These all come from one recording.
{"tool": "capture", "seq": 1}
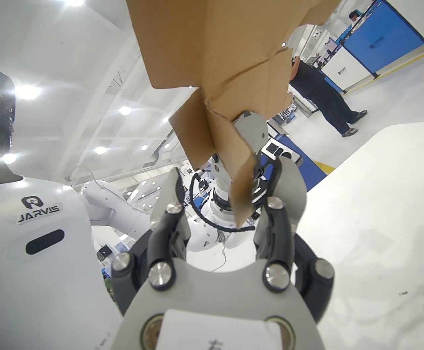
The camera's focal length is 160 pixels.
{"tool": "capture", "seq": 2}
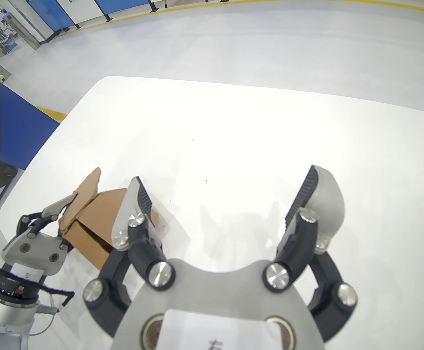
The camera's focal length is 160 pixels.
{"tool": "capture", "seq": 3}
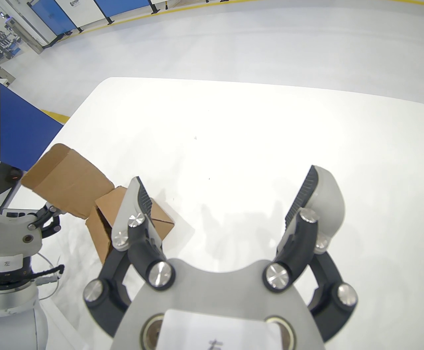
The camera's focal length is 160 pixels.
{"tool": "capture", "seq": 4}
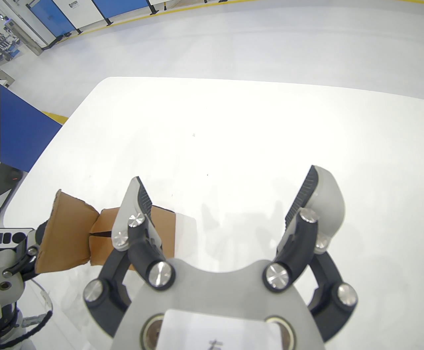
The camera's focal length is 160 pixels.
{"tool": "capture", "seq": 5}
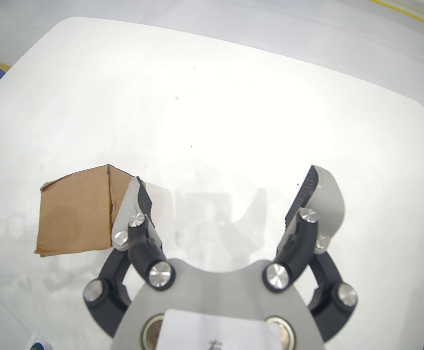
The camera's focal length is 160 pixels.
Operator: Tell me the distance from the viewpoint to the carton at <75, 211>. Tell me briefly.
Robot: I'd estimate 14 cm.
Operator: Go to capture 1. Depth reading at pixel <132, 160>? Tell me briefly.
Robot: 549 cm, roughly.
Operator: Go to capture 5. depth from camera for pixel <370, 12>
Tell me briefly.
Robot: Estimated at 143 cm.
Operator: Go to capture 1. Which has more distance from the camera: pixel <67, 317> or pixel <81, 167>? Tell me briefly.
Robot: It would be pixel <81, 167>.
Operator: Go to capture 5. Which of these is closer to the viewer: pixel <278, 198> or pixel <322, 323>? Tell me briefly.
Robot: Going with pixel <322, 323>.
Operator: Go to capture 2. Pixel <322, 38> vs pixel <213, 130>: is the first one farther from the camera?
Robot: Yep
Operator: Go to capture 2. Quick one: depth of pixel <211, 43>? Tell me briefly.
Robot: Approximately 175 cm.
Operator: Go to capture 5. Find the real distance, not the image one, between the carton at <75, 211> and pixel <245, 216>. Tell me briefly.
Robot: Roughly 19 cm.
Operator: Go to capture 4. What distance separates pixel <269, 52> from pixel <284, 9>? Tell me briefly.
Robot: Looks like 87 cm.
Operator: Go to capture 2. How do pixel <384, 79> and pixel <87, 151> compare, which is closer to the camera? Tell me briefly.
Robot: Pretty sure it's pixel <87, 151>.
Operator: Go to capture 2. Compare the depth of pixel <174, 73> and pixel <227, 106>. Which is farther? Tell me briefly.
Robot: Pixel <174, 73> is more distant.
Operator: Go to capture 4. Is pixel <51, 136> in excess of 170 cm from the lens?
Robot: Nope
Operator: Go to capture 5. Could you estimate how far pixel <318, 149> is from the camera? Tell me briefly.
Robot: Looks like 25 cm.
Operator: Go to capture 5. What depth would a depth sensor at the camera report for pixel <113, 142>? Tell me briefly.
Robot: That's 26 cm.
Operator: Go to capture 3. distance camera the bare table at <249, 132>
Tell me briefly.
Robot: It's about 33 cm away.
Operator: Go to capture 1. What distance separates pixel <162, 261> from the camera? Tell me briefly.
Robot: 6 cm from the camera.
